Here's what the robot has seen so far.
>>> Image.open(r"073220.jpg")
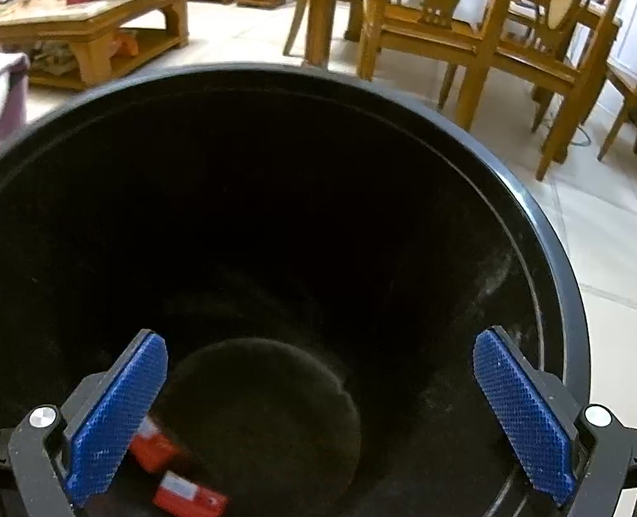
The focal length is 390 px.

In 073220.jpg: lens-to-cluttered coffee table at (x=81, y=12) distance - 4 ft
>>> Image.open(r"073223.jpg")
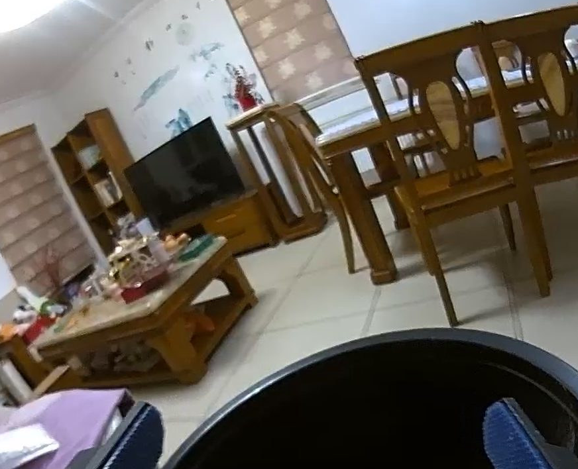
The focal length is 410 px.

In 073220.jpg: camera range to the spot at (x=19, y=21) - 4 ft
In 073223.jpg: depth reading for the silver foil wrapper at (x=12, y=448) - 1 ft
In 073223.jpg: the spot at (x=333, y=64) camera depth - 11 ft
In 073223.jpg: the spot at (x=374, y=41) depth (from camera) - 10 ft
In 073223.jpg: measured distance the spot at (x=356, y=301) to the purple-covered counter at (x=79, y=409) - 5 ft
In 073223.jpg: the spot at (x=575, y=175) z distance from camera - 4 ft
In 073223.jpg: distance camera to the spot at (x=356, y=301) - 6 ft
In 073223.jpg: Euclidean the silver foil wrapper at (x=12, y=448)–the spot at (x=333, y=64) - 11 ft
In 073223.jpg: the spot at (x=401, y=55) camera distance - 4 ft
